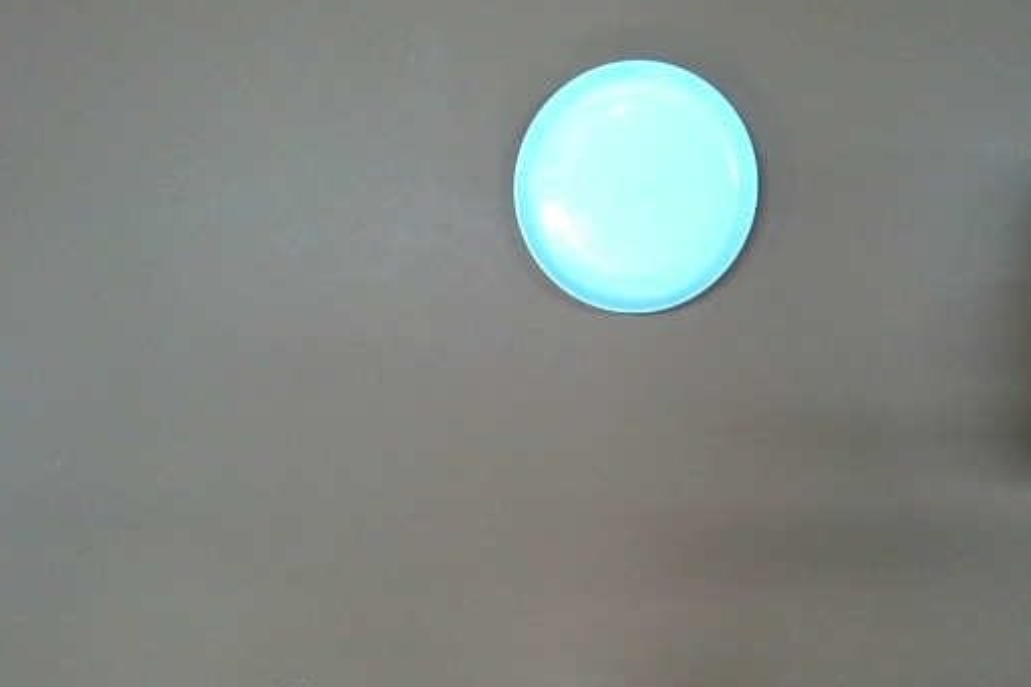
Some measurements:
Operator: Ignore everything else; how wide is the light blue plate at pixel (635,162) in centimeters? Round it.
Robot: about 18 centimeters
Operator: Camera distance of the light blue plate at pixel (635,162) in centimeters? Round it.
Robot: about 60 centimeters
